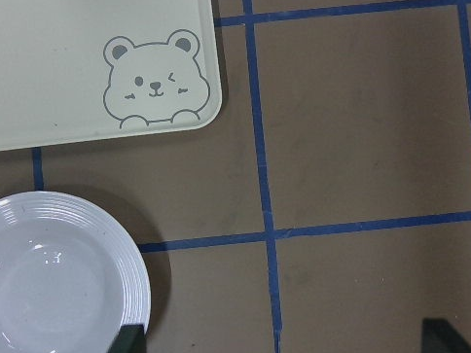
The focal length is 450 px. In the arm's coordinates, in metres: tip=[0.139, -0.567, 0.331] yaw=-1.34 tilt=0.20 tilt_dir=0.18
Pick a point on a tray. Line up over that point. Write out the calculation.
Tray: pixel (73, 37)
Spot straight below the gripper: (257, 248)
Offset right in the picture ≈ -0.194 m
Offset up in the picture ≈ 0.235 m
Picture right, in the arm's axes = (cos(yaw), sin(yaw)) = (cos(-1.34), sin(-1.34)) = (0.229, -0.973)
Picture up, in the arm's axes = (-sin(yaw), cos(yaw)) = (0.973, 0.229)
Move = offset right * picture right + offset up * picture up = -0.194 * (0.229, -0.973) + 0.235 * (0.973, 0.229) = (0.184, 0.243) m
New position = tip + move = (0.139, -0.567) + (0.184, 0.243) = (0.323, -0.324) m
Distance to move = sqrt(0.184^2 + 0.243^2) = 0.305 m
Lined up already (within 0.02 m)? 0.305 >= 0.02, so no
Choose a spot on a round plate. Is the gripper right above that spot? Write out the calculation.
Round plate: pixel (41, 277)
Spot straight below the gripper: (257, 248)
Offset right in the picture ≈ -0.233 m
Offset up in the picture ≈ -0.024 m
Picture right, in the arm's axes = (cos(yaw), sin(yaw)) = (cos(-1.34), sin(-1.34)) = (0.229, -0.973)
Picture up, in the arm's axes = (-sin(yaw), cos(yaw)) = (0.973, 0.229)
Move = offset right * picture right + offset up * picture up = -0.233 * (0.229, -0.973) + (-0.024) * (0.973, 0.229) = (-0.077, 0.221) m
New position = tip + move = (0.139, -0.567) + (-0.077, 0.221) = (0.062, -0.346) m
Distance to move = sqrt((-0.077)^2 + 0.221^2) = 0.234 m
Lined up (within 0.02 m)? 0.234 >= 0.02, so no
